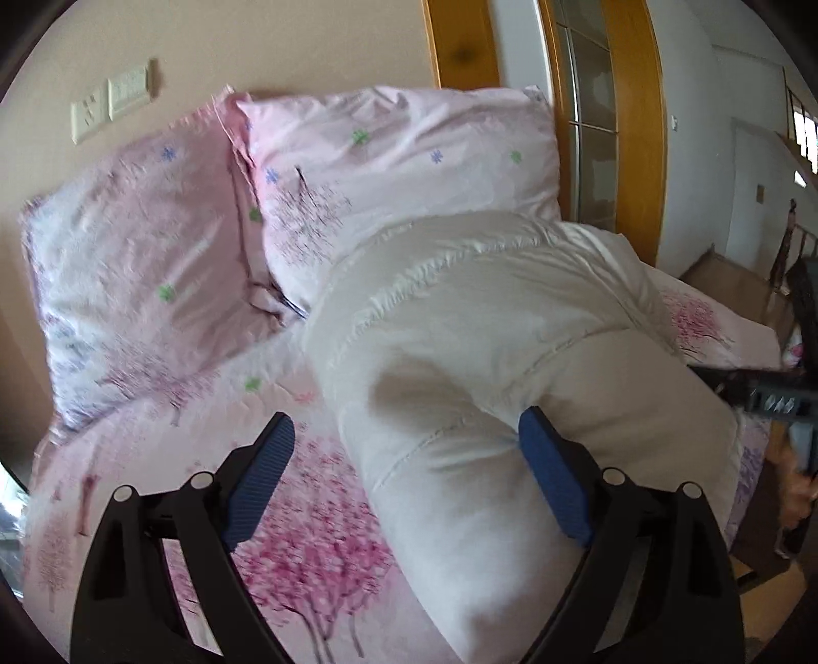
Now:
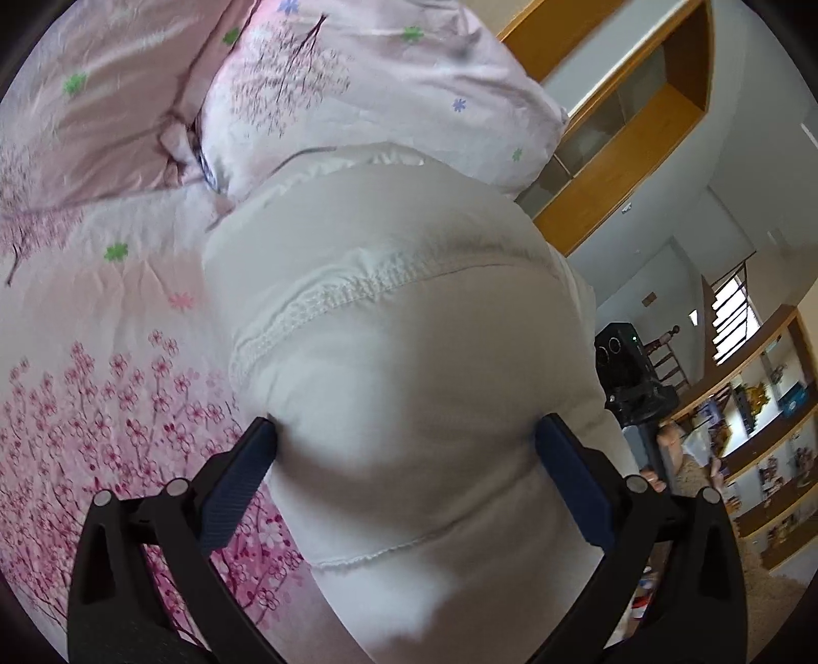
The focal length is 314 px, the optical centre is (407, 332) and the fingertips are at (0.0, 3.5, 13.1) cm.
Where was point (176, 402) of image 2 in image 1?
[309, 458]
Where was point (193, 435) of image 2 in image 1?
[322, 475]
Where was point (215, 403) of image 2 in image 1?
[337, 452]
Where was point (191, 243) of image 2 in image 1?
[303, 360]
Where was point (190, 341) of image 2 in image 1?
[315, 419]
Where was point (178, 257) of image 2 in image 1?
[296, 372]
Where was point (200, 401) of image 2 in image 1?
[326, 453]
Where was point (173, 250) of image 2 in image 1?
[292, 369]
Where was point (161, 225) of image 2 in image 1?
[279, 357]
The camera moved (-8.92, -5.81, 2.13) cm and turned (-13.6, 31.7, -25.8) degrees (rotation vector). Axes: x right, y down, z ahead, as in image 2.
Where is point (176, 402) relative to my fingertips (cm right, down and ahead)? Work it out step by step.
In image 1: (309, 458)
Lens distortion: too large to triangulate
Depth by eye ≈ 14.5 cm
Right of the camera ≈ -13.7 cm
Down from the camera ≈ 4.1 cm
From the fingertips = (right, down, depth) - fingertips = (-13.7, 4.1, 14.5) - (0.0, 3.5, 13.1) = (-13.7, 0.6, 1.4) cm
Is that point where the fingertips would close? no
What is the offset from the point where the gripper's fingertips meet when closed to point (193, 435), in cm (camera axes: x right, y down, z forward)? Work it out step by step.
In image 1: (322, 475)
Lens distortion: too large to triangulate
Depth by eye ≈ 14.2 cm
Right of the camera ≈ -12.3 cm
Down from the camera ≈ 5.9 cm
From the fingertips = (right, down, depth) - fingertips = (-12.3, 5.9, 14.2) - (0.0, 3.5, 13.1) = (-12.3, 2.4, 1.1) cm
Is that point where the fingertips would close? no
